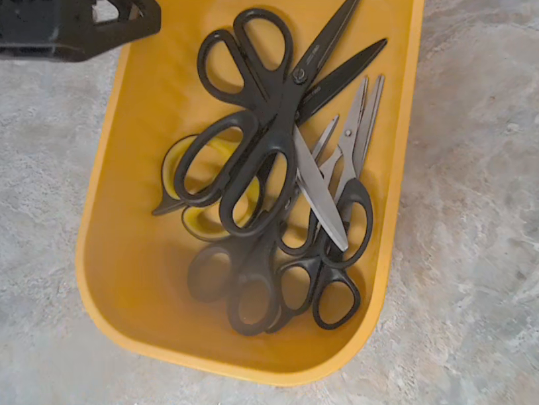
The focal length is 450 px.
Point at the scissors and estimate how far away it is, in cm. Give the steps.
Pixel: (271, 95)
Edge pixels: (258, 233), (272, 13)
Size in pixels = √((272 − 258)² + (233 − 13)²) = 220 px
Actual size ≈ 14.4 cm
Depth = focal length × actual size / size in pixels = 450 × 14.4 / 220 = 29.5 cm
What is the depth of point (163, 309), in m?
0.276
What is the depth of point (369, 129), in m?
0.292
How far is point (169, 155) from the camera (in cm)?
30.5
